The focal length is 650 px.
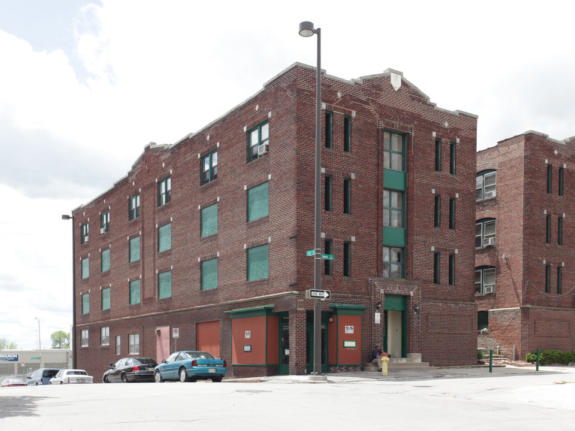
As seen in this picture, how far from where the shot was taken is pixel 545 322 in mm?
40270

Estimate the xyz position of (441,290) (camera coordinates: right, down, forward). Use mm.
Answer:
(8018, 3907, 33964)

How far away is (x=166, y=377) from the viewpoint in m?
28.3

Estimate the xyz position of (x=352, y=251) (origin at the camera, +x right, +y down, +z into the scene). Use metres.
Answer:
(3.07, 1.69, 30.90)

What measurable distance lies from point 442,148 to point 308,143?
8.86 meters

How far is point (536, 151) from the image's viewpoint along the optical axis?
41.2m

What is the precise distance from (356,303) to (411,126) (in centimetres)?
985

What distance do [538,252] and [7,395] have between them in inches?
1299

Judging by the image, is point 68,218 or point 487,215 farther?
point 68,218

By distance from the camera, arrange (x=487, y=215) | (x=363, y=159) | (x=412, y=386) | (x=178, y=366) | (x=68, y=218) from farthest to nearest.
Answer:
(x=68, y=218), (x=487, y=215), (x=363, y=159), (x=178, y=366), (x=412, y=386)

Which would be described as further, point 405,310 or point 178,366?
point 405,310

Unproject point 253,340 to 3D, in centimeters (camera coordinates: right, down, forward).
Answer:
(-164, 603, 3153)

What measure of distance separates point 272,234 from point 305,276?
2933 millimetres

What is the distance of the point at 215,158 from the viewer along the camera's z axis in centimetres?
3749

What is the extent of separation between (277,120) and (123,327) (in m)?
25.3

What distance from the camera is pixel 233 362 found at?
33.0m

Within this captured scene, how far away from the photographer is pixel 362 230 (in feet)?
103

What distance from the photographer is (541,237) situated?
1615 inches

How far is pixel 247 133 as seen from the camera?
3418 cm

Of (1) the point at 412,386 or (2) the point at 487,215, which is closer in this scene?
(1) the point at 412,386

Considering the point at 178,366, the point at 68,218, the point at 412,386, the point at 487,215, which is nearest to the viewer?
the point at 412,386

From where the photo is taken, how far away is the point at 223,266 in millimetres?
35676

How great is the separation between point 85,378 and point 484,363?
840 inches
